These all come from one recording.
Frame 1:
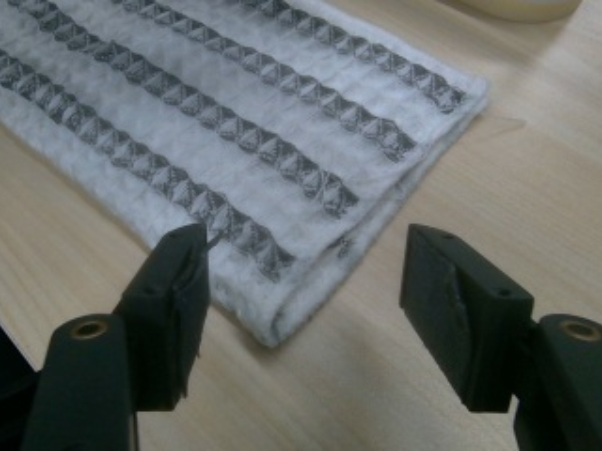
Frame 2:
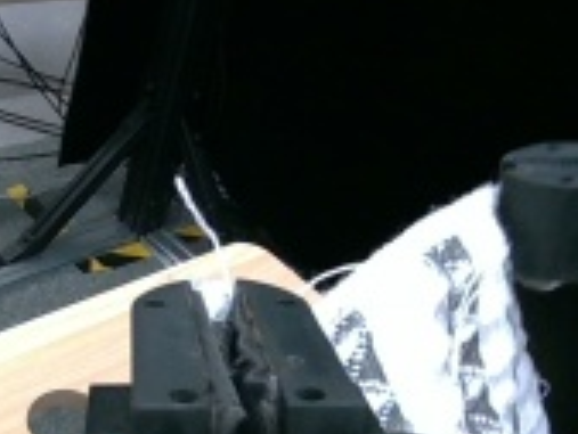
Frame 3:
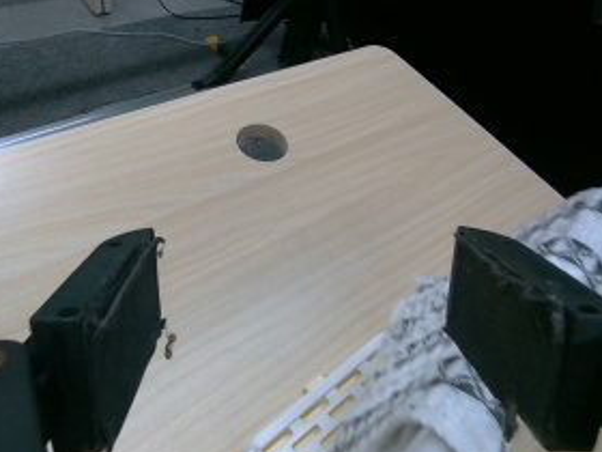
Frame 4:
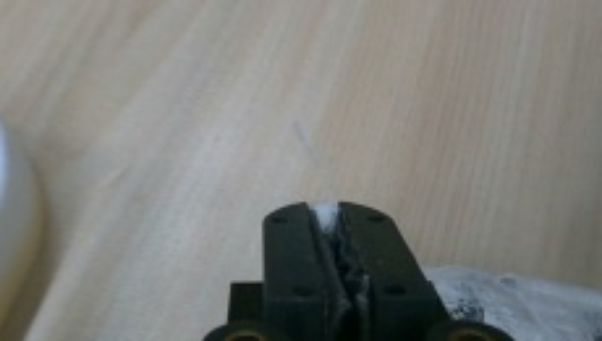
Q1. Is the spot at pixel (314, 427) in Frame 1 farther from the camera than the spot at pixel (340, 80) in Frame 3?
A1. No.

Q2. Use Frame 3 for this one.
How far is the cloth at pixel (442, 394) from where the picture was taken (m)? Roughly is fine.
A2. ~0.12 m.

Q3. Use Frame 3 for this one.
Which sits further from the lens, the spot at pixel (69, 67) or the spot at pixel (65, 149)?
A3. The spot at pixel (69, 67).

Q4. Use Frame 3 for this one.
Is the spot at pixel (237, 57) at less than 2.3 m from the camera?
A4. Yes.

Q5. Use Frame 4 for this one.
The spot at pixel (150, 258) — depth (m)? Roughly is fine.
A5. ~0.14 m.

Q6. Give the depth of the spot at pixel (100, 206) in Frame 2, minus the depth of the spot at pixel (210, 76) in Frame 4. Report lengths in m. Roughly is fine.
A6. 1.48 m.

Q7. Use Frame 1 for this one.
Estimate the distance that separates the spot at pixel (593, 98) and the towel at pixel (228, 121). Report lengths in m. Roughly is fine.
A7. ~0.16 m.

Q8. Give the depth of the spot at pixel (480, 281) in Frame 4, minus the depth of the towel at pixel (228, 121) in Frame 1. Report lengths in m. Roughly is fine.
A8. -0.04 m.

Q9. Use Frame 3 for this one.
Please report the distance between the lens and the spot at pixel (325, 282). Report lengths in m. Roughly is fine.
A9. ~0.36 m.

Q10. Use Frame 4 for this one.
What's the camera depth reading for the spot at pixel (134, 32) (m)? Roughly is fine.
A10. ~0.17 m.

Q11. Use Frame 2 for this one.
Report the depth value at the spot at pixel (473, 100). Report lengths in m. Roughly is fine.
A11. ~1.16 m.

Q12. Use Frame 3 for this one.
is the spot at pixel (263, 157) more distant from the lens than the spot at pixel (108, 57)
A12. No.

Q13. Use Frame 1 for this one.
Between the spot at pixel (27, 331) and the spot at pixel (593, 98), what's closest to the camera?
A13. The spot at pixel (27, 331).

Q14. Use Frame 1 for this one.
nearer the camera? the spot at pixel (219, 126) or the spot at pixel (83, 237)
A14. The spot at pixel (83, 237).

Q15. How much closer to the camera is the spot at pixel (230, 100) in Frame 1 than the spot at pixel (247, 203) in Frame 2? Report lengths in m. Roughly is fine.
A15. 1.35 m.

